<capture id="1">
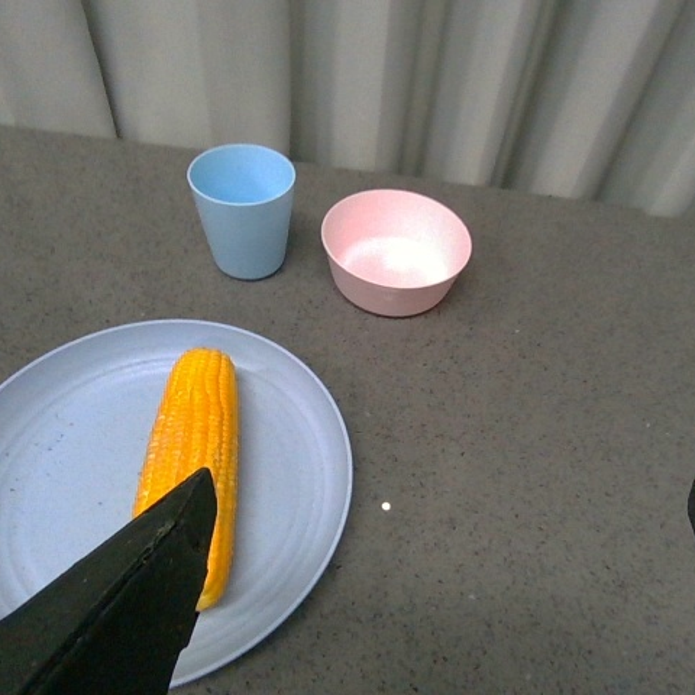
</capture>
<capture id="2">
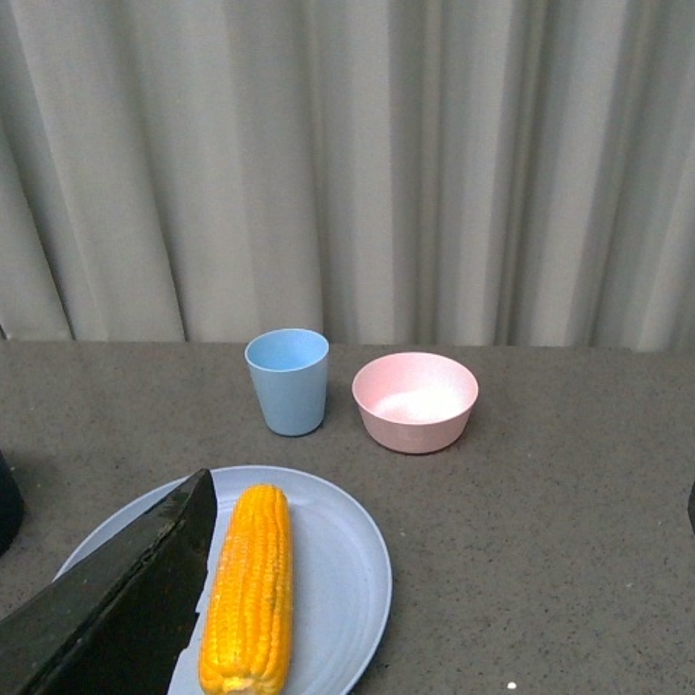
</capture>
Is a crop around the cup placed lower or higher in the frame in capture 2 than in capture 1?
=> lower
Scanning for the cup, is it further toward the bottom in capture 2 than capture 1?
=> yes
